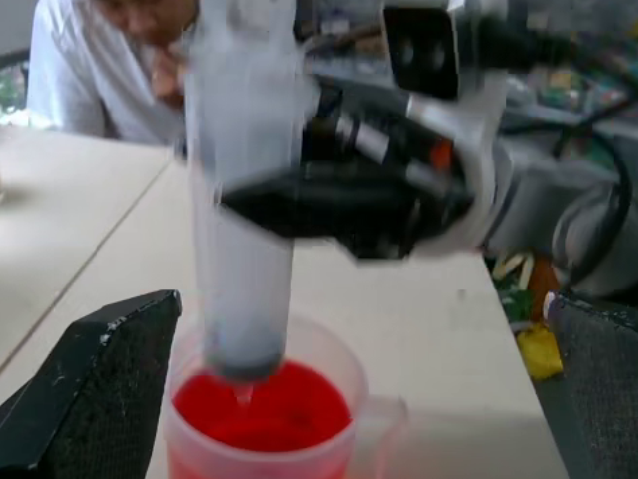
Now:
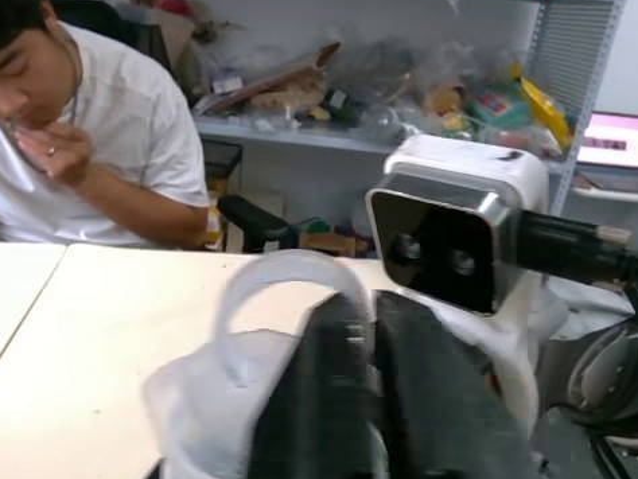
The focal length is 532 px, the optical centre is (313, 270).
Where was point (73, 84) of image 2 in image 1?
[194, 14]
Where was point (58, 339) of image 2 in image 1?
[164, 219]
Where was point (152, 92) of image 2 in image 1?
[263, 22]
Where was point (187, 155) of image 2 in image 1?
hidden
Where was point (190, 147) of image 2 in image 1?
hidden
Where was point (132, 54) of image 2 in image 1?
out of view
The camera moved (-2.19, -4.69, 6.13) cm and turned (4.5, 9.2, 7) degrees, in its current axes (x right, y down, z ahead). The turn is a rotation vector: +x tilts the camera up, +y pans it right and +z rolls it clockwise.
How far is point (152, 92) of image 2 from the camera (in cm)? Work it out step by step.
In image 1: (263, 22)
Lens distortion: small
Corrected for the turn = (263, 22) rotated by (-4.5, -9.2, -7) degrees = (150, 77)
Disparity in y = 77 - 92 = -15 px
Pixels from centre = 77 - 270 = -193 px
Depth = (focal length * move down - pixels from centre * move ahead) / disparity = (532 * (-4.69) - (-193) * 6.13) / (-15) = (-2495.08 - (-1183.09)) / (-15) = -1311.99 / (-15) = 87.5 cm
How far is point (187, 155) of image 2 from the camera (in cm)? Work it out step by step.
In image 1: hidden, so can't triangulate
Depth: about 93.5 cm
